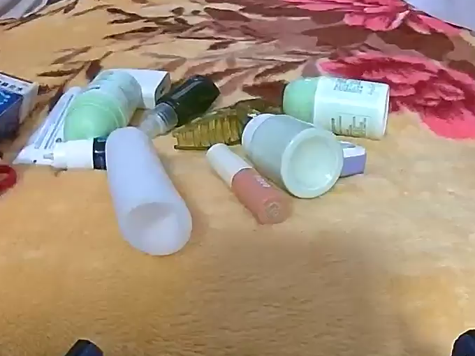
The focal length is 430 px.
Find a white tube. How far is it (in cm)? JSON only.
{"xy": [152, 215], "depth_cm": 16.5}
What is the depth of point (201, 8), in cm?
56.7
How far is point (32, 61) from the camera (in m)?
0.43
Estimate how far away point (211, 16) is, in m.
0.55
